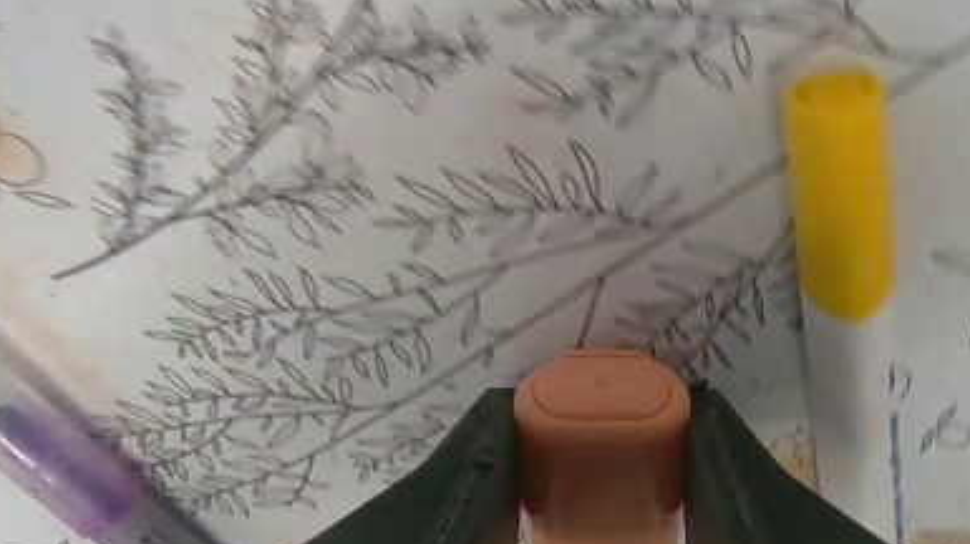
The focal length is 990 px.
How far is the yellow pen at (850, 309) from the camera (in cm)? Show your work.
Actual size ~ 1.1 cm
Edge pixels: (805, 312), (891, 307)
Apparent size = sqrt((891 - 805)**2 + (312 - 307)**2) = 86 px
Depth = focal length * actual size / apparent size = 990 * 1.1 / 86 = 12.7 cm
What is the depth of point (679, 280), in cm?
14.1
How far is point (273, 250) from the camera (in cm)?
14.2
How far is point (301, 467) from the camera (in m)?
0.167
